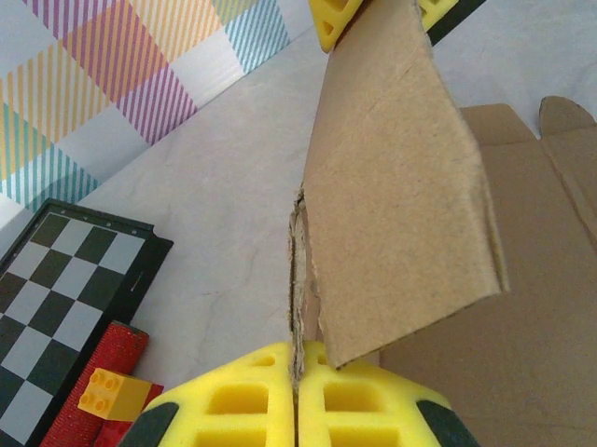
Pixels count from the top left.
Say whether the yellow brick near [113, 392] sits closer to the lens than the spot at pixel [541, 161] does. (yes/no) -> yes
